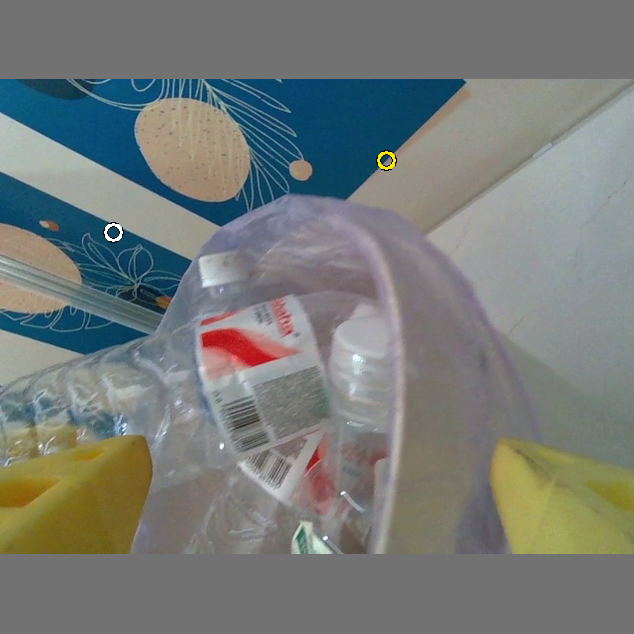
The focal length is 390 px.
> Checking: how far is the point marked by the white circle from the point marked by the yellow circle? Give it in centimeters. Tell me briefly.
51.7 cm or so.
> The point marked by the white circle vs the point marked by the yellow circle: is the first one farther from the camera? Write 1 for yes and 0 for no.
1
